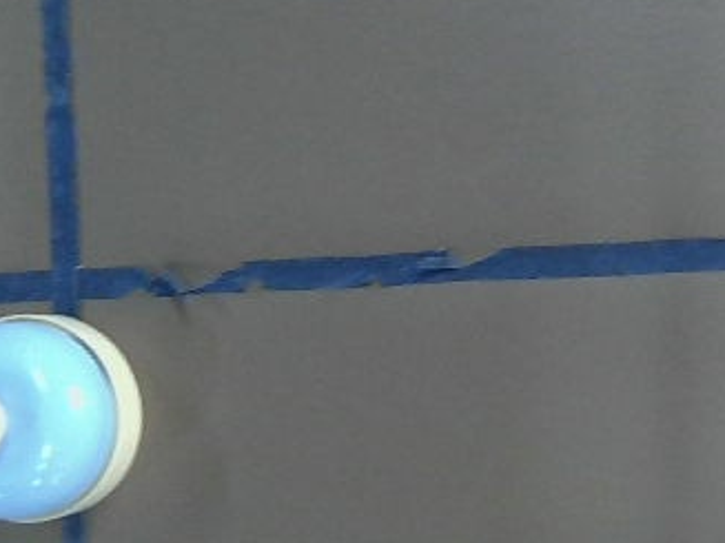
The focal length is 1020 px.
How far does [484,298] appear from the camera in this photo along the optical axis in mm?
309

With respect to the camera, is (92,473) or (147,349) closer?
(92,473)

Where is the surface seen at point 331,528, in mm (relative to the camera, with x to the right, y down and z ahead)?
(-10, 79, 313)

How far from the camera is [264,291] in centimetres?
32.3

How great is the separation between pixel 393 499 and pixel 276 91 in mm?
132

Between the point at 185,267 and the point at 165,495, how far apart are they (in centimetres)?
7.2

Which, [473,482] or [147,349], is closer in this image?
[473,482]

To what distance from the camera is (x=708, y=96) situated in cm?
30.2

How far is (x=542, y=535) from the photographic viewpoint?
0.300m

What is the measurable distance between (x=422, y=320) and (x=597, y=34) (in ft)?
0.331

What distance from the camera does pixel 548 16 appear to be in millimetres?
313

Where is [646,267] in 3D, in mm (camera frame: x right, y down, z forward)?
(84, -1, 300)

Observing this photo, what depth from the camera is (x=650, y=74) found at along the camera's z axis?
306 millimetres

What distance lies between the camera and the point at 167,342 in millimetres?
328

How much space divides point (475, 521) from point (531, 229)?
0.090m

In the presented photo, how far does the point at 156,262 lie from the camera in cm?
33.1

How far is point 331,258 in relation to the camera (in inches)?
12.57

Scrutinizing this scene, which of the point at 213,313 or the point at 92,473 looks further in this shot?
the point at 213,313

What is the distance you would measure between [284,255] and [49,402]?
0.082 metres

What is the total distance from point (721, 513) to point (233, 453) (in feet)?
0.488

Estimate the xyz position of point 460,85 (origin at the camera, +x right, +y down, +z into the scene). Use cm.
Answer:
(3.0, -5.7, 31.6)
